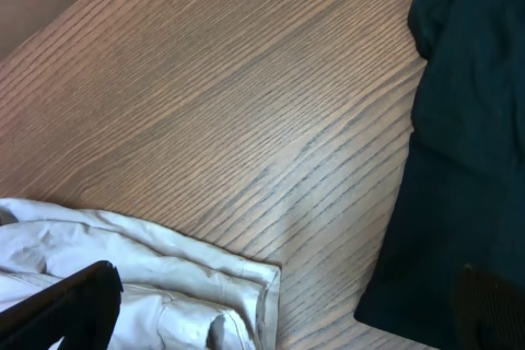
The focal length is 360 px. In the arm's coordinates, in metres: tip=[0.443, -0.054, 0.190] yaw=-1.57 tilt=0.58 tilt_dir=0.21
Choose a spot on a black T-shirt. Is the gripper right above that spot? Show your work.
Black T-shirt: pixel (518, 201)
Going straight down, the gripper lands at: (318, 227)
Gap right in the picture ≈ 0.149 m
Gap up in the picture ≈ 0.022 m
Picture right, in the arm's axes = (cos(yaw), sin(yaw)) = (cos(-1.57), sin(-1.57)) = (0.001, -1.000)
Picture up, in the arm's axes = (-sin(yaw), cos(yaw)) = (1.000, 0.001)
Move = gap right × picture right + gap up × picture up = 0.149 × (0.001, -1.000) + 0.022 × (1.000, 0.001) = (0.022, -0.149) m
Target = tip + move = (0.443, -0.054) + (0.022, -0.149) = (0.465, -0.203) m
Distance to move = √(0.022² + (-0.149)²) = 0.151 m
Lined up (within 0.02 m)? 0.151 ≥ 0.02, so no
